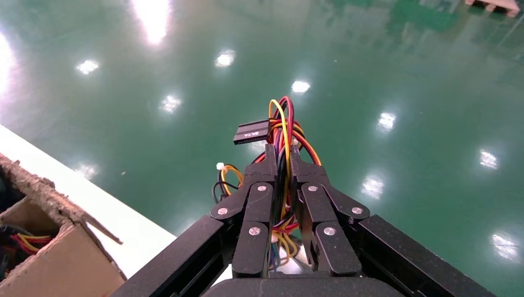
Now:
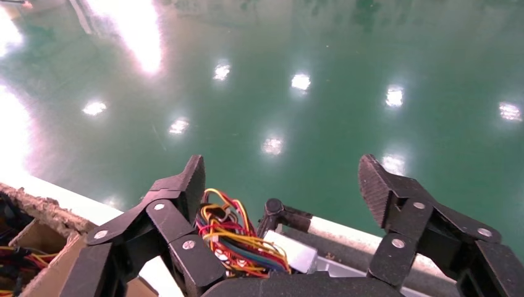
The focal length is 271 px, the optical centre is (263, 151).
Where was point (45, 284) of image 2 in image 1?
[33, 274]
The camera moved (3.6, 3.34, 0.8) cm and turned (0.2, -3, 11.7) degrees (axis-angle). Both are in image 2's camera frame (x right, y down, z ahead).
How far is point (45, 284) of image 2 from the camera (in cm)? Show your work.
Match in image 1: (33, 274)
Lens distortion: small
Corrected for the turn = (33, 274) rotated by (-0.2, 3, -11.7) degrees = (84, 311)
Disparity in x = 84 - 45 = 39 px
Pixels from centre = 84 - 263 = -179 px
Depth = (focal length × move right - pixels from centre × move ahead) / disparity = (271 × 3.6 - (-179) × 0.8) / 39 = (975.6 - (-143.2)) / 39 = 1118.8 / 39 = 28.7 cm
